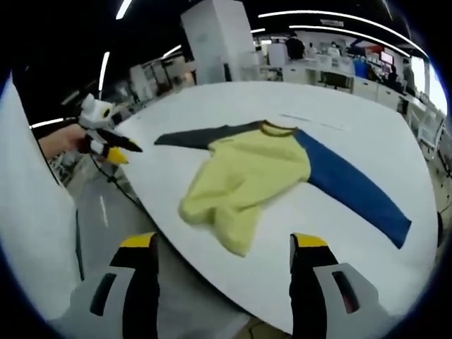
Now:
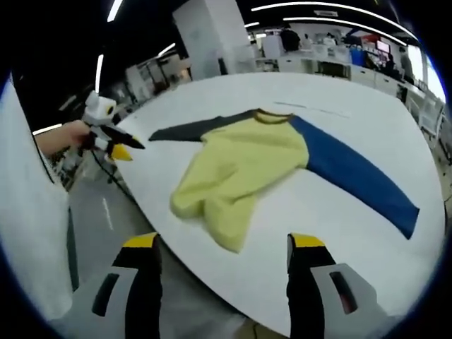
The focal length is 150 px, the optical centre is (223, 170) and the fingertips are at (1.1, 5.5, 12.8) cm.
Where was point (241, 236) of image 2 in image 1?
[246, 241]
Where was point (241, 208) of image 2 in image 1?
[246, 217]
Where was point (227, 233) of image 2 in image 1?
[235, 239]
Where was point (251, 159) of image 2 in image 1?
[257, 171]
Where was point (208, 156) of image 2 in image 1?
[217, 165]
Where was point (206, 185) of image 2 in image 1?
[214, 193]
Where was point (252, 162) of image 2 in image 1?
[258, 173]
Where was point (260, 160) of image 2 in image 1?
[266, 172]
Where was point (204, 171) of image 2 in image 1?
[212, 180]
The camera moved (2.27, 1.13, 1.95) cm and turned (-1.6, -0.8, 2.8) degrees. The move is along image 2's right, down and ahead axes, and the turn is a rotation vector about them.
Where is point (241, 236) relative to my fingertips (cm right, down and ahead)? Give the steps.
Same point in image 1: (246, 241)
Lens distortion: too large to triangulate
Depth ≈ 21.6 cm
Right of the camera ≈ 2.8 cm
Down from the camera ≈ 10.3 cm
Offset = (right, down, depth) - fingertips = (2.8, 10.3, 21.6) - (1.1, 5.5, 12.8) = (1.7, 4.8, 8.8) cm
Between the fingers? no
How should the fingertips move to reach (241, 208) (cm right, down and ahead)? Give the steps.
Same point in image 1: (246, 217)
Lens distortion: too large to triangulate
Depth ≈ 23.8 cm
Right of the camera ≈ 2.9 cm
Down from the camera ≈ 6.3 cm
Offset = (right, down, depth) - fingertips = (2.9, 6.3, 23.8) - (1.1, 5.5, 12.8) = (1.8, 0.8, 11.0) cm
Between the fingers? no
